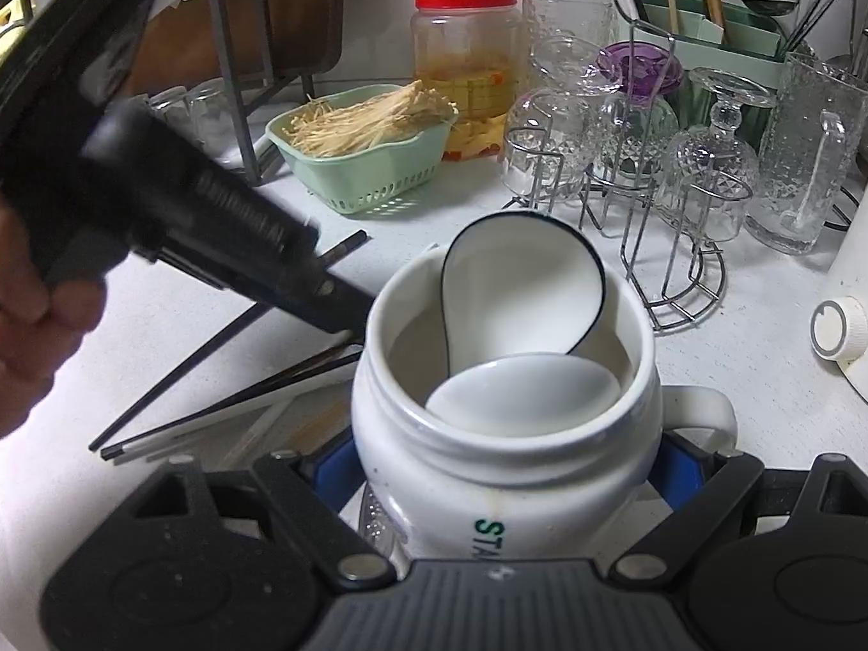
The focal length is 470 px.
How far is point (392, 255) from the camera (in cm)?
32.0
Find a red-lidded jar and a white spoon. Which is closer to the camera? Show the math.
Red-lidded jar: pixel (465, 20), depth ≈ 34.1 cm
White spoon: pixel (522, 280), depth ≈ 12.3 cm
Depths: 12.3 < 34.1
Closer: white spoon
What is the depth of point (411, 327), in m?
0.115
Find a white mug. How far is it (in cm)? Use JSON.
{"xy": [458, 494], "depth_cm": 8.9}
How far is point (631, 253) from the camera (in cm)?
32.6
